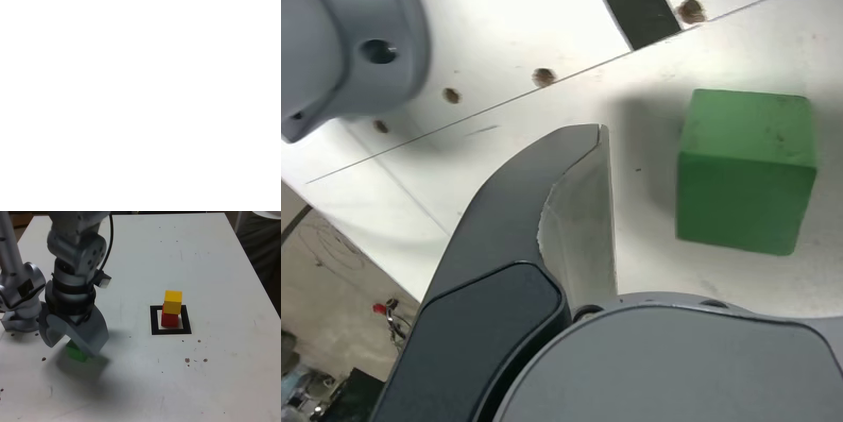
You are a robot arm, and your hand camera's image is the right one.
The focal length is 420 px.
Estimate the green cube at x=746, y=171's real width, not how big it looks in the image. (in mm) Maybe 39 mm.
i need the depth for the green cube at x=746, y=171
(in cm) Estimated at 12.2 cm.
